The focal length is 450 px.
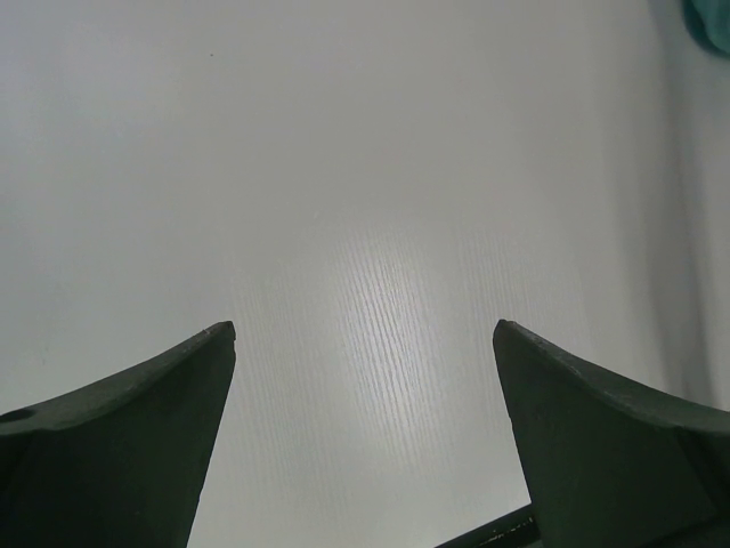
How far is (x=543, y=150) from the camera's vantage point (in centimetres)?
39.0

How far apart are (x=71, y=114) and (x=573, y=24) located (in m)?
0.41

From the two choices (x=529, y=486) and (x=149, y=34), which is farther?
(x=149, y=34)

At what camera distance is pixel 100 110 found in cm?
28.1

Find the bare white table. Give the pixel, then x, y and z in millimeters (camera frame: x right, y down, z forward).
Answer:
[376,207], at (9, -51, 340)

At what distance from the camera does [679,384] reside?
1.475 ft

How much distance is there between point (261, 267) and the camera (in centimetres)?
31.3

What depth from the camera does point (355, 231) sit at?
334mm

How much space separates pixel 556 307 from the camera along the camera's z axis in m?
0.40

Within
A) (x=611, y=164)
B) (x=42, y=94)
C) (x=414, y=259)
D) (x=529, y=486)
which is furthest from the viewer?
(x=611, y=164)

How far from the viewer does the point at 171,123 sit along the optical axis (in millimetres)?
294

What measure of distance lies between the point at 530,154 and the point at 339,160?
17.4cm

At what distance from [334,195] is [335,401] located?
15.3cm

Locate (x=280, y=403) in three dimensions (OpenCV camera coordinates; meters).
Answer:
(-0.061, 0.093, 0.319)

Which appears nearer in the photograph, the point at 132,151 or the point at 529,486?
the point at 529,486

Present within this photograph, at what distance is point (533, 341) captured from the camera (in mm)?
119

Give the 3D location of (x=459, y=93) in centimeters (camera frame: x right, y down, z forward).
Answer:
(7.7, -14.8, 36.2)

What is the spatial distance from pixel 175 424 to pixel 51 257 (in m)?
0.23
